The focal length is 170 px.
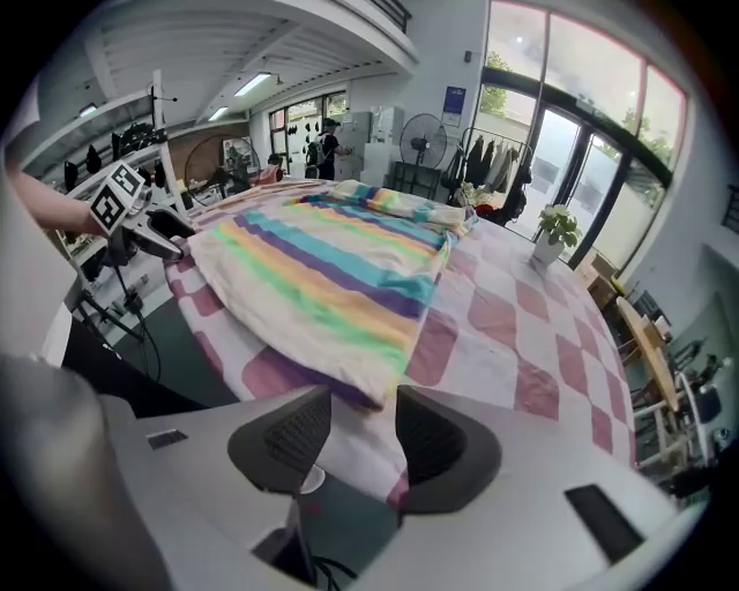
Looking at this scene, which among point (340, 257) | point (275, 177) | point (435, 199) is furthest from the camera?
point (275, 177)

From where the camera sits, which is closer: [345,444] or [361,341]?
[345,444]

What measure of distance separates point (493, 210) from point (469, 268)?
9.715 ft

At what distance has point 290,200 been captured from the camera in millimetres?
410

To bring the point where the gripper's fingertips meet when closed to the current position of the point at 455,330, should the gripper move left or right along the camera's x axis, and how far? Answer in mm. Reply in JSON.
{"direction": "right", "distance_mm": 97}

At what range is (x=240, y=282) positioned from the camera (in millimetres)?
182

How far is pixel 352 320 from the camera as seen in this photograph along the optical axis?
157mm

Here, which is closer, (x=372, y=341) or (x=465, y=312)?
(x=372, y=341)

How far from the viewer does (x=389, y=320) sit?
159mm

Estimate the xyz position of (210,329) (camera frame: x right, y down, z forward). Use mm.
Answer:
(-151, 28, 137)

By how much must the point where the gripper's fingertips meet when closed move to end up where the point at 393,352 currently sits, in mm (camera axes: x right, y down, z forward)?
(30, -12, 29)

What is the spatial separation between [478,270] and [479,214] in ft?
9.627

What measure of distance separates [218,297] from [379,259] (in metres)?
0.204

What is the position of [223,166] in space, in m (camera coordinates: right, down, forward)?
(-1.268, -1.214, 1.070)

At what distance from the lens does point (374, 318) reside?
0.528 feet

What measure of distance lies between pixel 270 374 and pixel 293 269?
12.9 centimetres

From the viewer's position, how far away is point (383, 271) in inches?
8.29

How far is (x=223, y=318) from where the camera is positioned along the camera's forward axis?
14.9 centimetres

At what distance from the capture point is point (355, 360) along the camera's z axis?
129mm

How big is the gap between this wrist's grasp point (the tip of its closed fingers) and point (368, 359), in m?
0.027

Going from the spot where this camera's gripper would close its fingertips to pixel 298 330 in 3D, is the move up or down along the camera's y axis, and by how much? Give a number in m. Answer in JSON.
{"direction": "up", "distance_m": 0.027}

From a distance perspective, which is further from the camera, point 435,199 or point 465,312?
point 435,199

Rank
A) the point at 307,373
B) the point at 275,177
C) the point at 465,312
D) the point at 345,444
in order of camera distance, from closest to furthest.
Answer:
the point at 345,444
the point at 307,373
the point at 465,312
the point at 275,177

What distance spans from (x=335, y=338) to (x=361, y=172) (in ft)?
11.258

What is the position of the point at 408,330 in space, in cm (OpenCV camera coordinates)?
(3.9, 2.6, 15.1)

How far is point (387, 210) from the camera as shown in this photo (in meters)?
0.345

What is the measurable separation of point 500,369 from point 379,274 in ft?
0.535
